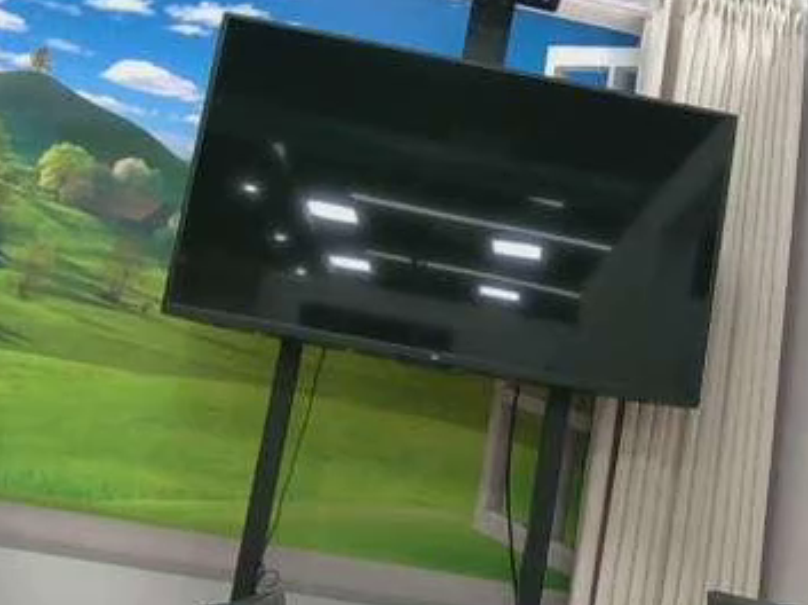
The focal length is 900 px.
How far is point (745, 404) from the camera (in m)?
1.76
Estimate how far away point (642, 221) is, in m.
1.64
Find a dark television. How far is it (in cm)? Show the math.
Location: (440, 241)
Edges: (192, 163), (715, 267)
Size in the image = √((715 - 192)² + (267 - 163)²) = 533 px
Actual size ≈ 95.8 cm
Distance = focal length × actual size / size in the image = 900 × 95.8 / 533 = 161.8 cm
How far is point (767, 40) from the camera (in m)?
1.87
